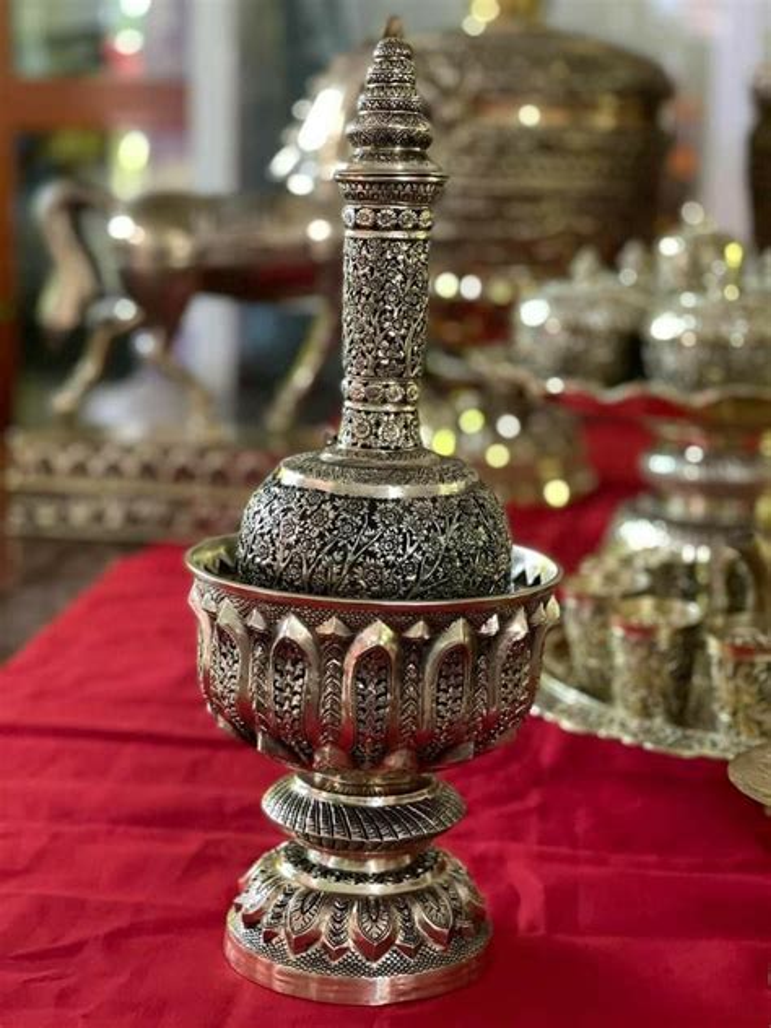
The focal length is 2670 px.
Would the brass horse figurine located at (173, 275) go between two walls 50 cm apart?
Yes.
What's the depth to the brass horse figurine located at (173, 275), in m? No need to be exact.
2.16 m.
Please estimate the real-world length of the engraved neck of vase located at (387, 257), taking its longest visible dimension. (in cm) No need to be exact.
16 cm.
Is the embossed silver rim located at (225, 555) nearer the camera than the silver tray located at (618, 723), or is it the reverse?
The embossed silver rim.
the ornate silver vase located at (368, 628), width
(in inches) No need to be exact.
5 in.
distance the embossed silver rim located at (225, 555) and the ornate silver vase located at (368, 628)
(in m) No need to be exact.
0.11 m.
